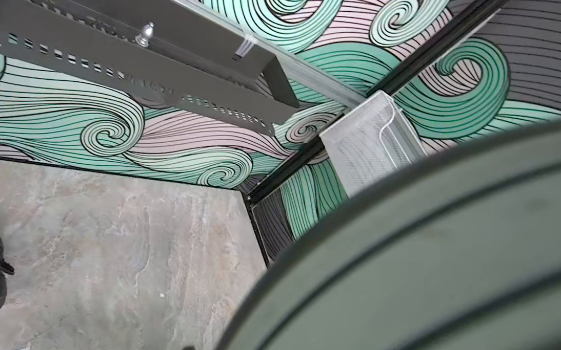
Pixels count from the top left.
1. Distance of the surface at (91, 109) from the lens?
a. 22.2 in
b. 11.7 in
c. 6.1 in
a
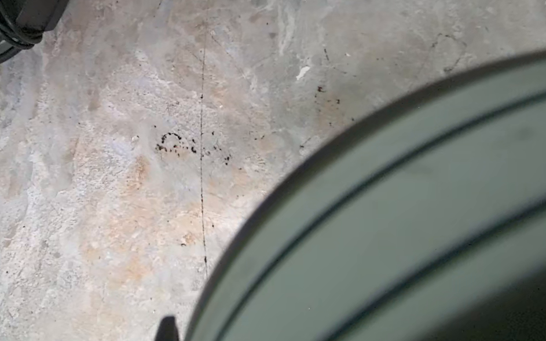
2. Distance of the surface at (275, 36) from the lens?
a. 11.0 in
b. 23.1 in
a
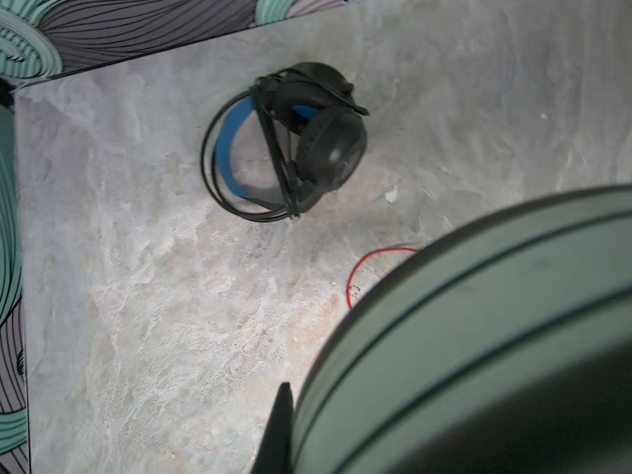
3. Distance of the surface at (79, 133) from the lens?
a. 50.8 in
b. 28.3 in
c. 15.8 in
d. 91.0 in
c
